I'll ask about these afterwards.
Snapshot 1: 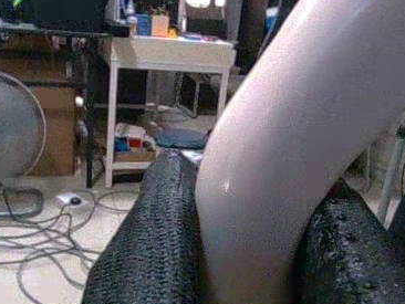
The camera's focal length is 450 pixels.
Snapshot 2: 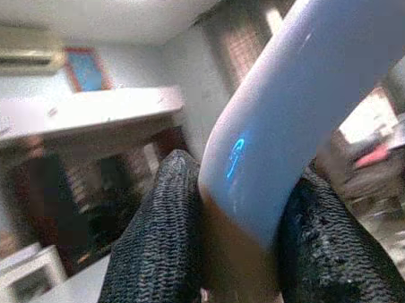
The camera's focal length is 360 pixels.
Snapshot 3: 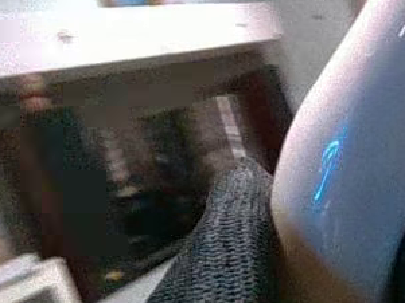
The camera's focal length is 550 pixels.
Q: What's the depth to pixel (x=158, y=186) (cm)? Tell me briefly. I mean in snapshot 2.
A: Close to 7.3 centimeters.
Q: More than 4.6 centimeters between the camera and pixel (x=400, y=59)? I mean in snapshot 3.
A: yes
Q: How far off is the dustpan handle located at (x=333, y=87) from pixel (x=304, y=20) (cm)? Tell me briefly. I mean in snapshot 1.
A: That's roughly 1.2 centimeters.
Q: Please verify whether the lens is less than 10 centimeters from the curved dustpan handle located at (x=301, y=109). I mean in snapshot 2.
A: yes
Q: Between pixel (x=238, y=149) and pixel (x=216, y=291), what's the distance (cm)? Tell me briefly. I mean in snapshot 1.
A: Around 2.6 centimeters.
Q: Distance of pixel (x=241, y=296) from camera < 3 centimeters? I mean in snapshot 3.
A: no
